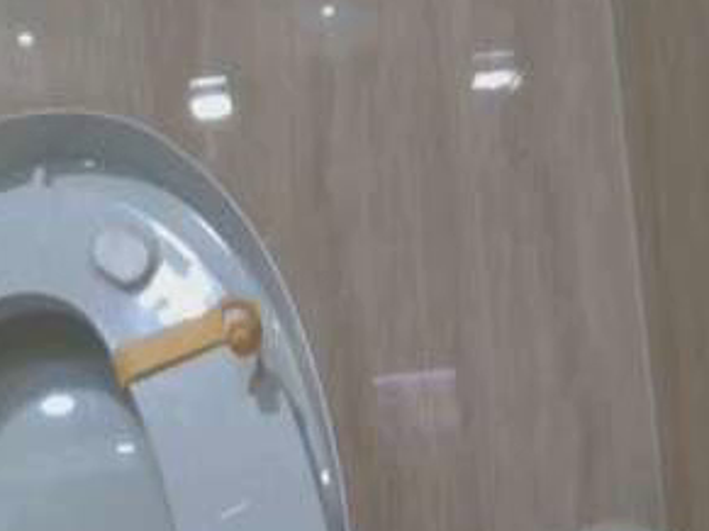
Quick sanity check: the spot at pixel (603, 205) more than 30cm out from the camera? Yes
